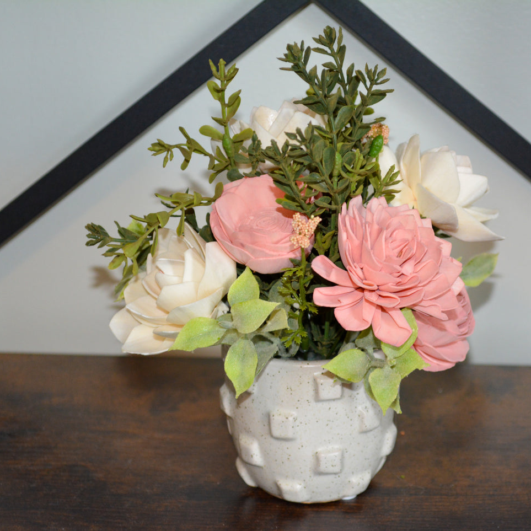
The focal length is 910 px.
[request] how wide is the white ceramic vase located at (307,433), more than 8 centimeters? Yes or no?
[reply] yes
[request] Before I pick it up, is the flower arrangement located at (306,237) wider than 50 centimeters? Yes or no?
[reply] no
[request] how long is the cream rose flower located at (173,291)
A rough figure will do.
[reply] Approximately 8 centimeters.
